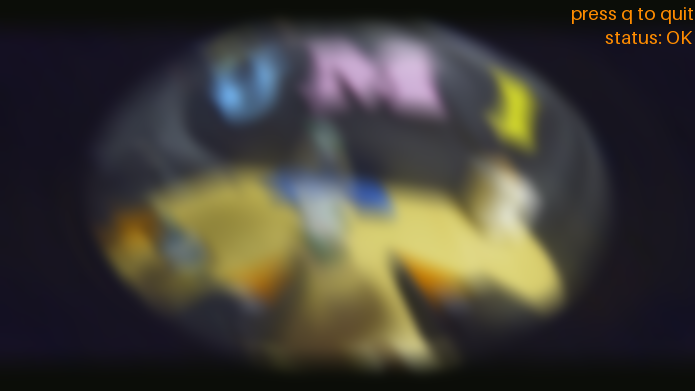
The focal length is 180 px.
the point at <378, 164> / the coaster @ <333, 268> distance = 37 cm
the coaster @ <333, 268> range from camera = 23 cm
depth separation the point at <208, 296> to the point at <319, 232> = 13 cm
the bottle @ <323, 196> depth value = 17 cm
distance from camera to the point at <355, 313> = 17 cm
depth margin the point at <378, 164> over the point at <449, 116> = 15 cm
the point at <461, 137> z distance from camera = 36 cm
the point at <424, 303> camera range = 8 cm
